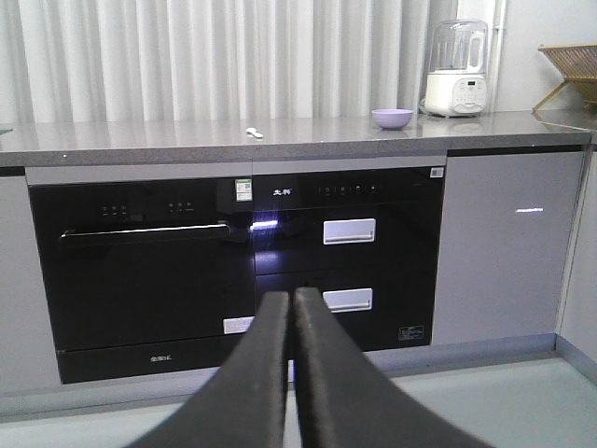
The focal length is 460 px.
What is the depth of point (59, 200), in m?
1.222
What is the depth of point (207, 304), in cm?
138.3
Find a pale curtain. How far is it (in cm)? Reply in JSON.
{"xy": [186, 57], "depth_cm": 179.9}
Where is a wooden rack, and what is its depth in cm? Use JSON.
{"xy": [571, 70], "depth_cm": 187.7}
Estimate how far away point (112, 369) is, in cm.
139.5
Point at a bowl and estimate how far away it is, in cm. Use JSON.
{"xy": [392, 117], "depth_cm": 145.4}
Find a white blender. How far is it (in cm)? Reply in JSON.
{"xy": [455, 70], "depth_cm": 177.3}
